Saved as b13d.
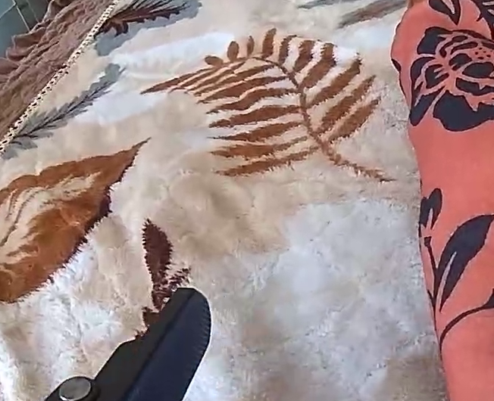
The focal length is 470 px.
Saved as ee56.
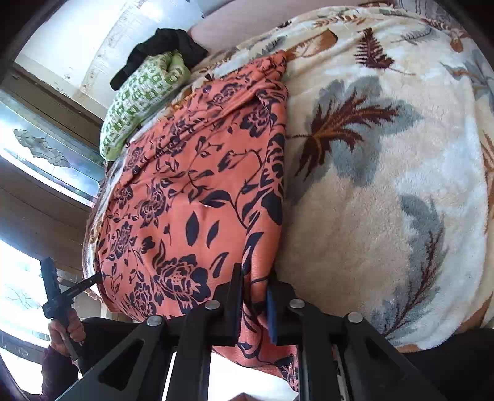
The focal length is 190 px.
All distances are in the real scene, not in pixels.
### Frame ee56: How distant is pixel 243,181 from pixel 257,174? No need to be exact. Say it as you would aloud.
fifteen millimetres

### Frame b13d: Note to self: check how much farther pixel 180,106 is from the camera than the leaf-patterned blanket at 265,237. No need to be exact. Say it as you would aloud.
one hundred two millimetres

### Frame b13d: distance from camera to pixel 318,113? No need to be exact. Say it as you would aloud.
two hundred fifty-three millimetres

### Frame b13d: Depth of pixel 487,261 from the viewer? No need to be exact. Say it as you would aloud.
one hundred nine millimetres

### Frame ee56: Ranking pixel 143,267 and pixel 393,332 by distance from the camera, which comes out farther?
pixel 143,267

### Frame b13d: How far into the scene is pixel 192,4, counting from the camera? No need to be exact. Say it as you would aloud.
four hundred twenty-four millimetres

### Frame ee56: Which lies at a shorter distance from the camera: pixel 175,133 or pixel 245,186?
pixel 245,186

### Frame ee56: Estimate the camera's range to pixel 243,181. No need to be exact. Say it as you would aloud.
one hundred sixty-nine millimetres

